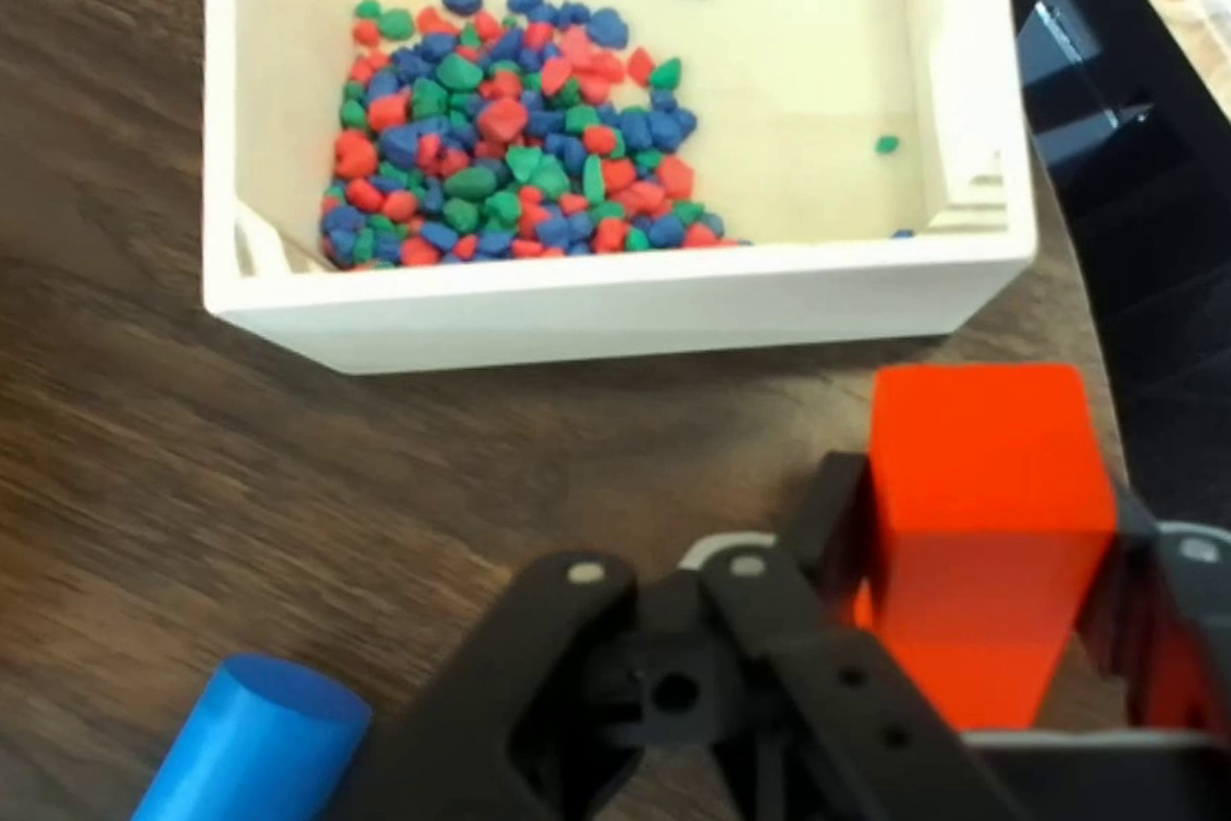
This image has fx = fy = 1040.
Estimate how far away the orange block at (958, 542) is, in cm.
14.7
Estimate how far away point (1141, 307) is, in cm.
130.9
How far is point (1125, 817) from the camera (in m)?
0.09
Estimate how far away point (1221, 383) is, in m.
1.30
